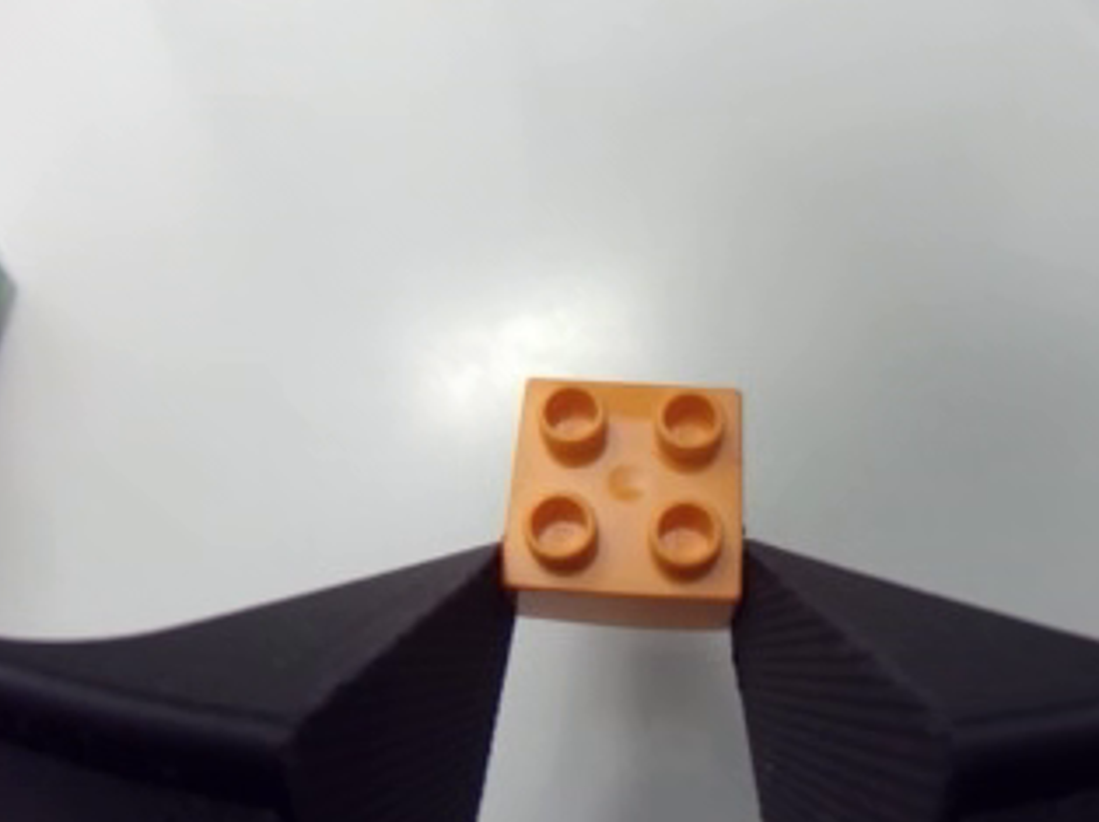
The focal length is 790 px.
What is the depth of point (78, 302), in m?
0.213
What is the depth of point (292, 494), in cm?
17.2
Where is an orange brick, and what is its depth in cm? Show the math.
Location: (624, 529)
Endpoints: (511, 484), (738, 496)
Size in pixels = √((738 − 511)² + (496 − 484)²) = 227 px
True size ≈ 3.0 cm
Depth = focal length × true size / size in pixels = 790 × 3.0 / 227 = 10.4 cm
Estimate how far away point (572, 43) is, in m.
0.264
